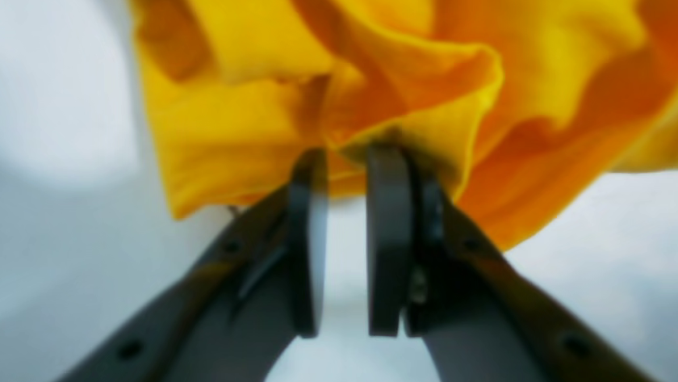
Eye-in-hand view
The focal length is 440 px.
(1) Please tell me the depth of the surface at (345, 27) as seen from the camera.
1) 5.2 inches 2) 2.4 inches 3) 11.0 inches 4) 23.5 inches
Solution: 1
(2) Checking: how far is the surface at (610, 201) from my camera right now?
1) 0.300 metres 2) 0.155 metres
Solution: 2
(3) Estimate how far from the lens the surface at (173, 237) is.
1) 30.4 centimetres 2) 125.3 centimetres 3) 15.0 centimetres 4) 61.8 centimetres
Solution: 3
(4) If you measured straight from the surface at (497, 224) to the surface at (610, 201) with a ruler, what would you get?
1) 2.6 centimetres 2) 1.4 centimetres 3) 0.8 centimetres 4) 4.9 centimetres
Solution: 4
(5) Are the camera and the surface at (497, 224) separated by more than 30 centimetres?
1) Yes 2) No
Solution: 2
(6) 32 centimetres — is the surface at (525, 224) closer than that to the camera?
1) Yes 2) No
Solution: 1
